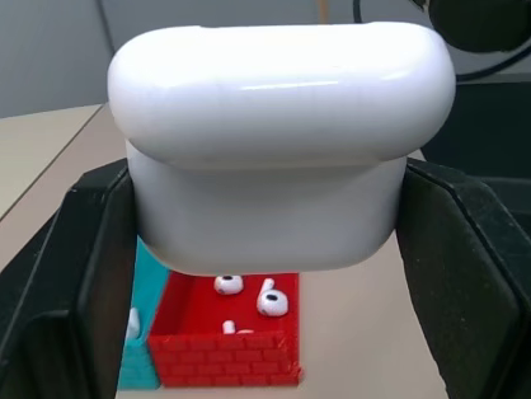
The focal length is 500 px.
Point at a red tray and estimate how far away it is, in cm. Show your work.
Location: (194, 356)
Endpoints: (151, 330), (297, 328)
Apparent size = sqrt((297 - 151)**2 + (330 - 328)**2) = 146 px
Real size ~ 8.2 cm
Depth = focal length * real size / apparent size = 500 * 8.2 / 146 = 28.1 cm
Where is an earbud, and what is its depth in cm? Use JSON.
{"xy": [229, 287], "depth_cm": 32.4}
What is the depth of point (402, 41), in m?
0.071
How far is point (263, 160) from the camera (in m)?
0.076
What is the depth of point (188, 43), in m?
0.074
